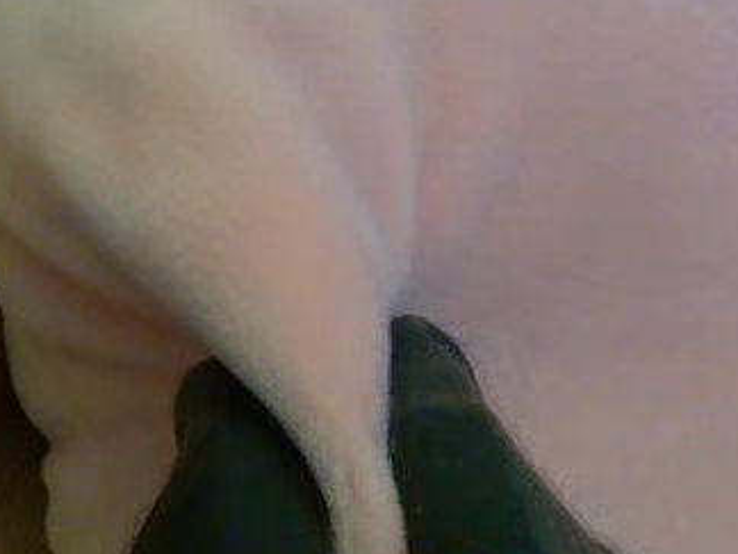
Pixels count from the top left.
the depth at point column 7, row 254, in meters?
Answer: 0.100m.
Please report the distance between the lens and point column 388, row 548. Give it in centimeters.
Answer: 6.2cm.
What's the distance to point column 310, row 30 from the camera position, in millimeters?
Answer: 93mm.
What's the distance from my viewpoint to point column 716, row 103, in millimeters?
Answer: 116mm.
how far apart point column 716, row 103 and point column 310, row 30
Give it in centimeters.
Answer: 5.3cm.
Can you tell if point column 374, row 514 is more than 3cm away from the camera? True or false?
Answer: True.
